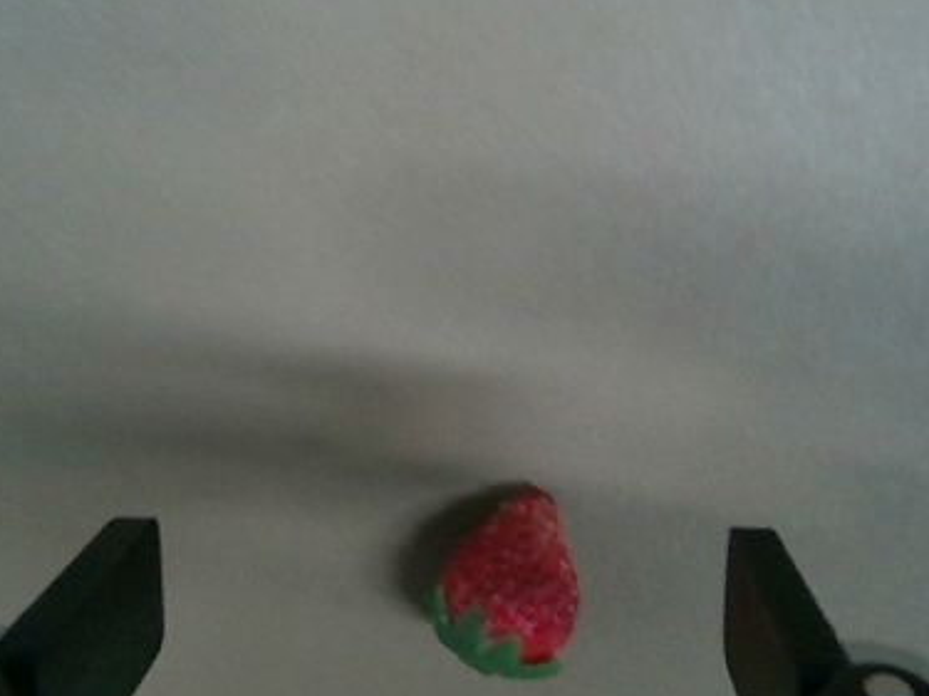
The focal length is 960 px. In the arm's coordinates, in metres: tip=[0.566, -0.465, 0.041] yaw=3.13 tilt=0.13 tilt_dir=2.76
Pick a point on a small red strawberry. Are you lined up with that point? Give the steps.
Small red strawberry: at (506, 603)
Where the gripper would land: (432, 478)
Error right in the image ~ 0.013 m
Error up in the image ~ -0.017 m
Image right, in the arm's axes = (cos(yaw), sin(yaw)) = (cos(3.13), sin(3.13)) = (-1.000, 0.012)
Image up, in the arm's axes = (-sin(yaw), cos(yaw)) = (-0.012, -1.000)
Move = error right * image right + error up * image up = 0.013 * (-1.000, 0.012) + (-0.017) * (-0.012, -1.000) = (-0.013, 0.017) m
Goal = tip + move = (0.566, -0.465) + (-0.013, 0.017) = (0.553, -0.448) m
Length of the move = sqrt((-0.013)**2 + 0.017**2) = 0.021 m
Lined up (within 0.02 m)? 0.021 >= 0.02, so no
